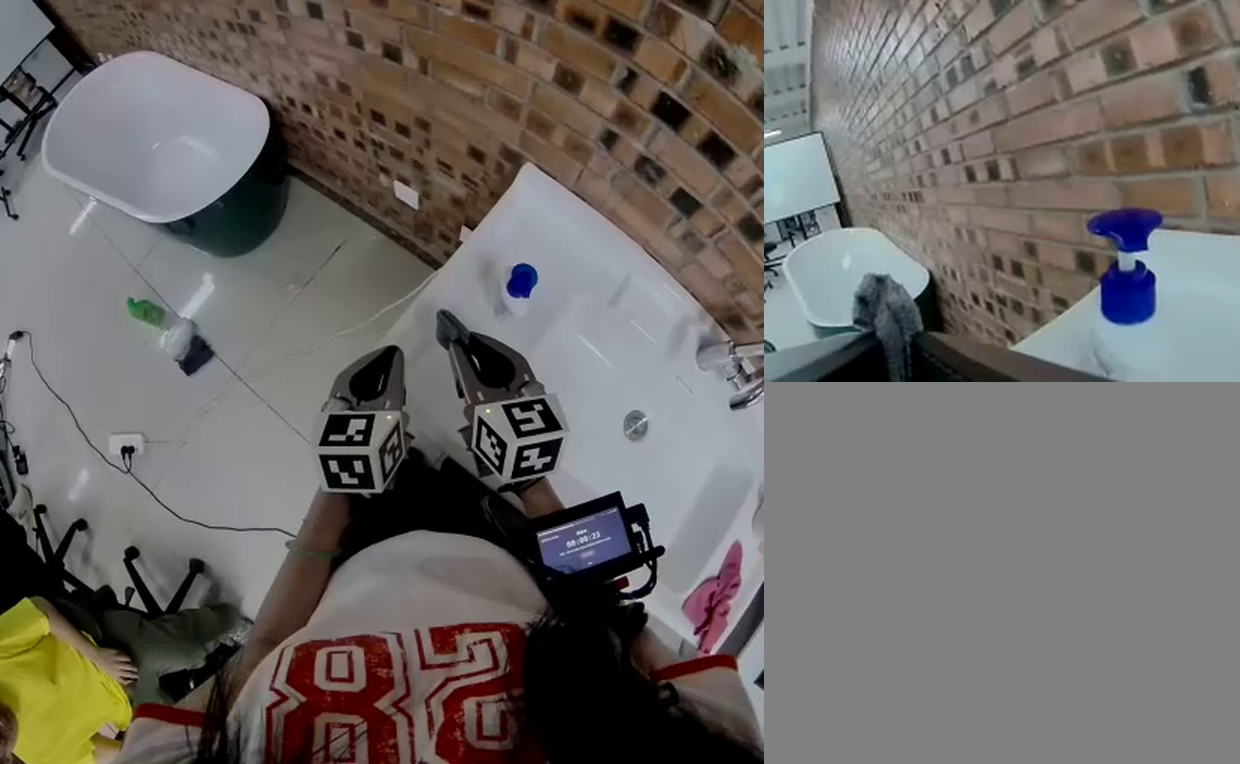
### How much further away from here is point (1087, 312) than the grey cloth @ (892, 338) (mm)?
216 millimetres, approximately.

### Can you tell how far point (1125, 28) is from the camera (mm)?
I'd estimate 338 millimetres.

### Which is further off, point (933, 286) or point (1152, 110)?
Point (933, 286) is more distant.

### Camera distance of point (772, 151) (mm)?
It's roughly 2156 millimetres from the lens.

